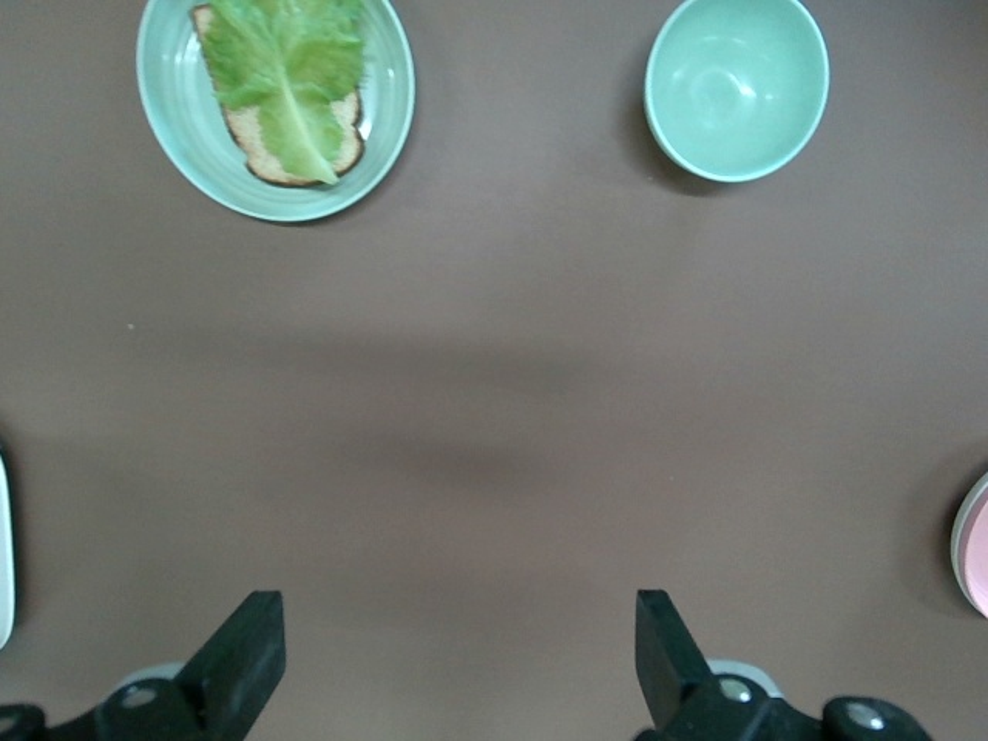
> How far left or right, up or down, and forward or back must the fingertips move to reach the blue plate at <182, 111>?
9.0 in left, then 9.3 in up, then 12.0 in forward
